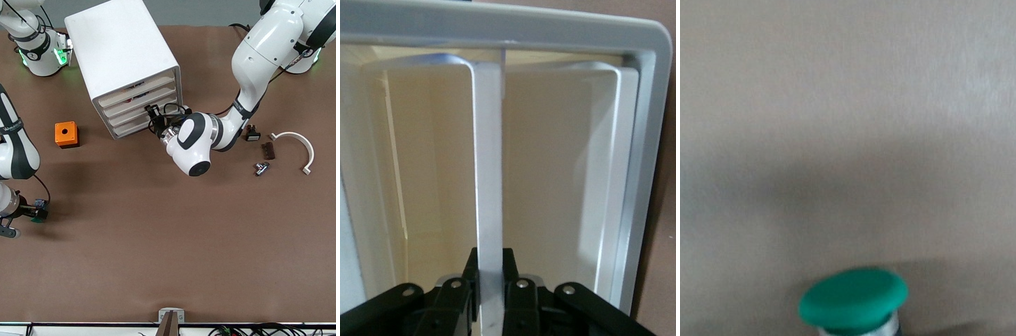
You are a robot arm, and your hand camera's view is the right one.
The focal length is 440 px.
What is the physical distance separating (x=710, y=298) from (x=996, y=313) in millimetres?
116

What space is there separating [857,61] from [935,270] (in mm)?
86

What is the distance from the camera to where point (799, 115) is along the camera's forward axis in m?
0.172

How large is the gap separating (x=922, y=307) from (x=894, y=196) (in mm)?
47

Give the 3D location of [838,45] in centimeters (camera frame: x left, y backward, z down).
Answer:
(0.3, -16.7, -4.5)

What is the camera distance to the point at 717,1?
17.2cm

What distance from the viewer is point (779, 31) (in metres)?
0.170

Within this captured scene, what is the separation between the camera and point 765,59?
0.172 meters

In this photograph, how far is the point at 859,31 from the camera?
0.544ft

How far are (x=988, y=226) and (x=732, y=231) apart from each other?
101mm

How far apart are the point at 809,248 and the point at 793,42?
0.257 feet

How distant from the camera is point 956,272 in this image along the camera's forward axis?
170 mm

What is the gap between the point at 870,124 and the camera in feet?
0.553

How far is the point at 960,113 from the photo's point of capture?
0.163m

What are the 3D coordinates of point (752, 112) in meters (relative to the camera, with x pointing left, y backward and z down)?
(0.035, -0.175, -0.021)

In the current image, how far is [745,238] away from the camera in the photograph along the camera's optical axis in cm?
18.0

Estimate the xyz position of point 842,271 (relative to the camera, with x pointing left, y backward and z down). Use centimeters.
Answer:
(0.2, -17.6, 4.2)

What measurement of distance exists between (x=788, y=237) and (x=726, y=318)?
0.044m
